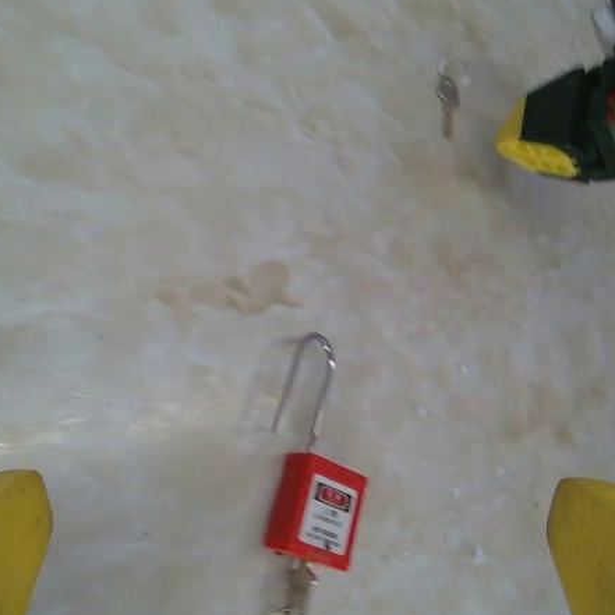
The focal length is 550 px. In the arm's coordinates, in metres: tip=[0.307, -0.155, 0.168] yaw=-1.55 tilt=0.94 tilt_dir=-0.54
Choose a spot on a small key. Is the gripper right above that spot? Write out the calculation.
Small key: pixel (296, 590)
Where the gripper would land: (64, 482)
Error right in the picture: about 0.109 m
Error up in the picture: about -0.048 m
Picture right, in the arm's axes = (cos(yaw), sin(yaw)) = (cos(-1.55), sin(-1.55)) = (0.021, -1.000)
Picture up, in the arm's axes = (-sin(yaw), cos(yaw)) = (1.000, 0.021)
Move = error right * picture right + error up * picture up = 0.109 * (0.021, -1.000) + (-0.048) * (1.000, 0.021) = (-0.046, -0.110) m
New position = tip + move = (0.307, -0.155) + (-0.046, -0.110) = (0.261, -0.265) m
Length of the move = sqrt((-0.046)^2 + (-0.110)^2) = 0.119 m
Lined up (within 0.02 m)? 0.119 >= 0.02, so no
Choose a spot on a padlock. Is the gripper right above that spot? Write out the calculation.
Padlock: pixel (315, 509)
Where the gripper would land: (64, 482)
Error right in the picture: about 0.107 m
Error up in the picture: about -0.011 m
Picture right, in the arm's axes = (cos(yaw), sin(yaw)) = (cos(-1.55), sin(-1.55)) = (0.021, -1.000)
Picture up, in the arm's axes = (-sin(yaw), cos(yaw)) = (1.000, 0.021)
Move = error right * picture right + error up * picture up = 0.107 * (0.021, -1.000) + (-0.011) * (1.000, 0.021) = (-0.009, -0.107) m
New position = tip + move = (0.307, -0.155) + (-0.009, -0.107) = (0.298, -0.262) m
Length of the move = sqrt((-0.009)^2 + (-0.107)^2) = 0.107 m
Lined up (within 0.02 m)? 0.107 >= 0.02, so no
